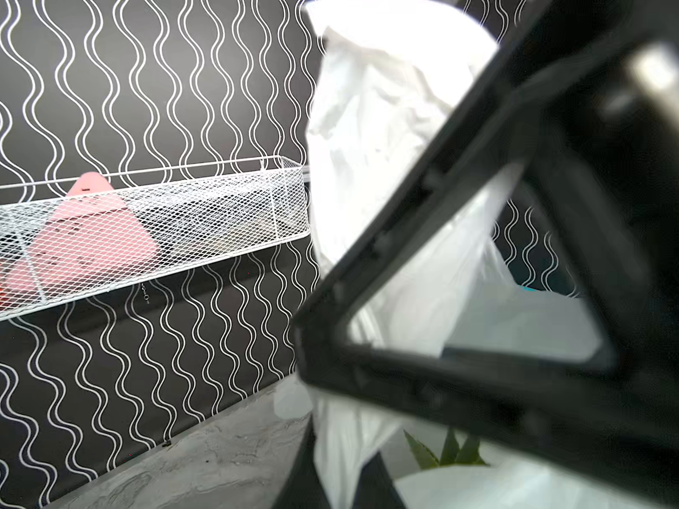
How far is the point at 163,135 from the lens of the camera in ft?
1.41

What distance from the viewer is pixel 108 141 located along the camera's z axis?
398mm

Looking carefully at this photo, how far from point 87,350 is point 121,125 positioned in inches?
12.62

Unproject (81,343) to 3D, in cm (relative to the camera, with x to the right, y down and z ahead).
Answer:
(-38.7, 12.4, 43.7)

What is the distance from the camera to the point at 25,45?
1.127 ft

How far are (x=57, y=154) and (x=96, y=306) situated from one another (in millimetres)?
206

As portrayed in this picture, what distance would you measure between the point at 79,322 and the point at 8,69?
12.55 inches

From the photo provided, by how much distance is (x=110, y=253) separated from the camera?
0.32 metres

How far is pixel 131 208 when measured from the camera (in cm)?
32.5

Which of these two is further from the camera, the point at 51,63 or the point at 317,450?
the point at 51,63

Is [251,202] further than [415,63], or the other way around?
[251,202]

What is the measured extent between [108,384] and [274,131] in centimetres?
47.8

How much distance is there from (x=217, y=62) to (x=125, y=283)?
35.0 cm

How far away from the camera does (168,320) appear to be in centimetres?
48.8

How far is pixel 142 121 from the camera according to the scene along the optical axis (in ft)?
1.36

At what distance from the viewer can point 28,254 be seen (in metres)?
0.29

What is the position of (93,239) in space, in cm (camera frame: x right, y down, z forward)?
(-26.6, -1.5, 31.0)

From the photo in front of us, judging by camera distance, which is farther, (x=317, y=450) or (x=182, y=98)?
(x=182, y=98)

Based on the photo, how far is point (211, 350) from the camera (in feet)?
1.75

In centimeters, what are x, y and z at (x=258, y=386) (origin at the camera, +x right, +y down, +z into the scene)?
(-16.5, 25.1, 59.6)

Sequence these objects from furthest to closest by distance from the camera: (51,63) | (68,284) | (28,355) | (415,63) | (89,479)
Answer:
(89,479), (28,355), (51,63), (68,284), (415,63)

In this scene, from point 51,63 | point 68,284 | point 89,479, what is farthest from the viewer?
point 89,479

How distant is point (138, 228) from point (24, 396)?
32.2 cm
